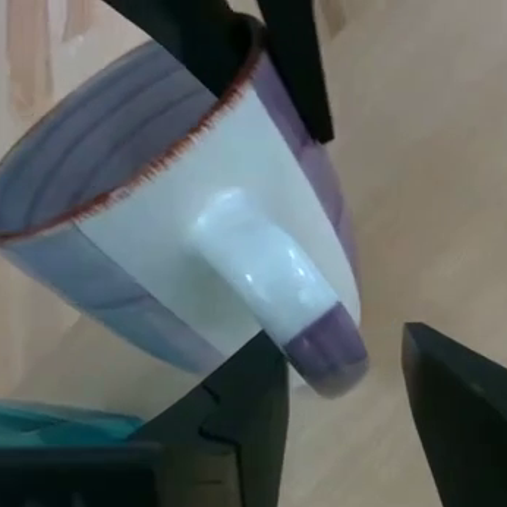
Operator: What planar nudge makes the fingers point straight at the pale handle? (Unit: centimetres)
Robot: Left by 2.0 cm, then up by 2.0 cm
